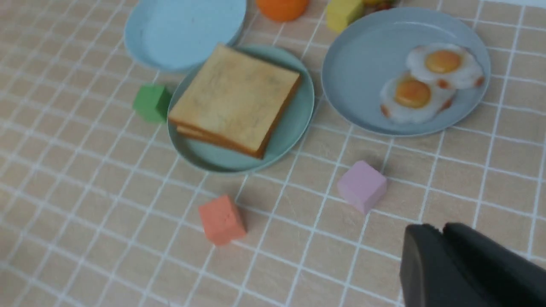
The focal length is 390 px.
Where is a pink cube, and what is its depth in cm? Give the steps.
Position in the image: (362, 185)
Endpoints: (347, 203), (376, 170)
Span in pixels = sqrt((376 - 347)^2 + (203 - 170)^2) = 44 px
Real span: about 4.6 cm
Distance from the camera = focal length * real span / span in pixels = 390 * 4.6 / 44 = 40.8 cm
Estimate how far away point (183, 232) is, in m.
0.435
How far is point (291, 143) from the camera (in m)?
0.451
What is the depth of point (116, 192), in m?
0.479
